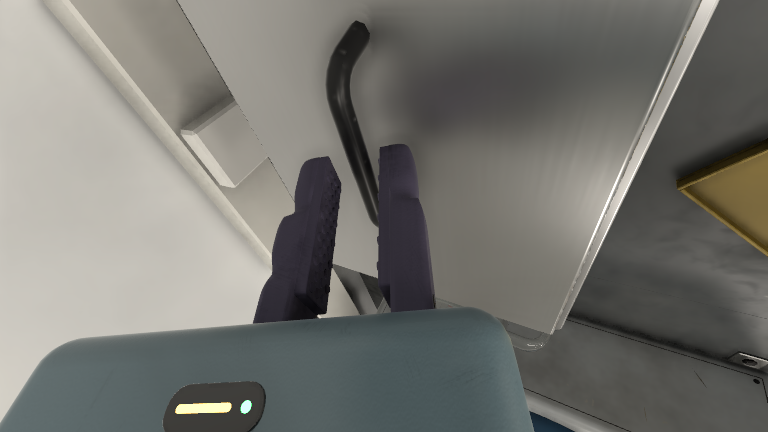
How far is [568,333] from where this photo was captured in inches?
17.65

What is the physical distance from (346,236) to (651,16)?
6.86 inches

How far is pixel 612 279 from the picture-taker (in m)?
0.384

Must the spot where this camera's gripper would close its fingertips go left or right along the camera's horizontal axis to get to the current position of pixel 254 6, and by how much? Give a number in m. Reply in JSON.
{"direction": "left", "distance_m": 0.046}

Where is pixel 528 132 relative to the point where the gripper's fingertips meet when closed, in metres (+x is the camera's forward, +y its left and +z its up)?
(-0.018, -0.047, 0.007)

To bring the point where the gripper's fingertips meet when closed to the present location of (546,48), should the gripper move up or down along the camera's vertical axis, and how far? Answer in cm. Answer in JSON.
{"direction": "up", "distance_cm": 2.4}

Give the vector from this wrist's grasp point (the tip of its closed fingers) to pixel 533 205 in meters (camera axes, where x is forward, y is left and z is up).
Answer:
(0.002, -0.059, -0.016)

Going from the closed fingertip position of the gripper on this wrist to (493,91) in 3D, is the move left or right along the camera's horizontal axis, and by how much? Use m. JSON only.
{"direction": "right", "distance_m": 0.034}

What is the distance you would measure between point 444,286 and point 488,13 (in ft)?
0.505

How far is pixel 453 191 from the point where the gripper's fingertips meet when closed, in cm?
3.6

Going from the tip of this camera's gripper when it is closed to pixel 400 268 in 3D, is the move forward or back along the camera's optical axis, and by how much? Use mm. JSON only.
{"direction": "back", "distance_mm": 40}

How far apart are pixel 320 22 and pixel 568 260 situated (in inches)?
5.30

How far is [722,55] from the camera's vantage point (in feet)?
0.654

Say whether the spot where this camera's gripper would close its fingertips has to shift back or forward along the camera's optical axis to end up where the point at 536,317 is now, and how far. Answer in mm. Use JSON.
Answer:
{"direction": "forward", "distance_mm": 59}

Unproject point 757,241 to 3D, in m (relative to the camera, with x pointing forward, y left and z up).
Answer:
(0.267, -0.325, -0.022)

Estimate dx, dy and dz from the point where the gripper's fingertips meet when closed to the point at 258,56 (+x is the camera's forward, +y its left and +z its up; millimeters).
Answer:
(10, 51, 46)

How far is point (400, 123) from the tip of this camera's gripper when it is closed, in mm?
17

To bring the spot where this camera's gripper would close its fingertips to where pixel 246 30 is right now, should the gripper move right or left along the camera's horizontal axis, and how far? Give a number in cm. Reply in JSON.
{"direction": "left", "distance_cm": 5.3}

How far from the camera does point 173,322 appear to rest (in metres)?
0.360

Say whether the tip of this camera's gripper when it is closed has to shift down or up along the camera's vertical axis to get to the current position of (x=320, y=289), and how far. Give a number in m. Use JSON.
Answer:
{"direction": "down", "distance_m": 0.042}
